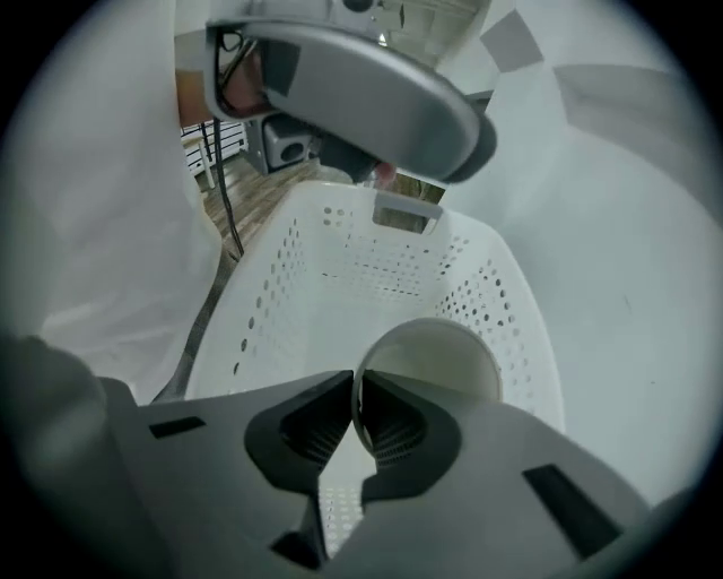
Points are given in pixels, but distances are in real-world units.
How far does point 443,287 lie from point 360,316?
15.8cm

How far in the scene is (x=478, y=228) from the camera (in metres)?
0.197

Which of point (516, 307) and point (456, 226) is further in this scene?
point (456, 226)

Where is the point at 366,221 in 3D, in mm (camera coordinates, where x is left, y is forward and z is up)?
(-7, 221, 88)

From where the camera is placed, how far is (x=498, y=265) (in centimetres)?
18.6

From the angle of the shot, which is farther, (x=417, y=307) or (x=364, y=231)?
(x=417, y=307)

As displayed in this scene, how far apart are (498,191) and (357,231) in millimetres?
776

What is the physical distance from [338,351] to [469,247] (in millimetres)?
270

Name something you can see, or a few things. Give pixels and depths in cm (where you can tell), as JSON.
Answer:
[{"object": "cup", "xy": [442, 355]}, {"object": "basket", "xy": [338, 271], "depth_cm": 29.1}]

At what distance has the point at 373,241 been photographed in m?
0.241

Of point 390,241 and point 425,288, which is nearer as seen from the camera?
point 390,241

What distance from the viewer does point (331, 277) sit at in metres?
0.302

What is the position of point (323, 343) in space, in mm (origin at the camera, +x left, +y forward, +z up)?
(67, 293, -102)

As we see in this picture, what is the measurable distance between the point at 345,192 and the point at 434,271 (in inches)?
7.05

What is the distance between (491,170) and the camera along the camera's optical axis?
517 mm

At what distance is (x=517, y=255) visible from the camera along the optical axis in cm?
51.9

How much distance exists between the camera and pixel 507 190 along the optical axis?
0.547 metres

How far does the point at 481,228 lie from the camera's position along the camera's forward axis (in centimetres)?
19.5
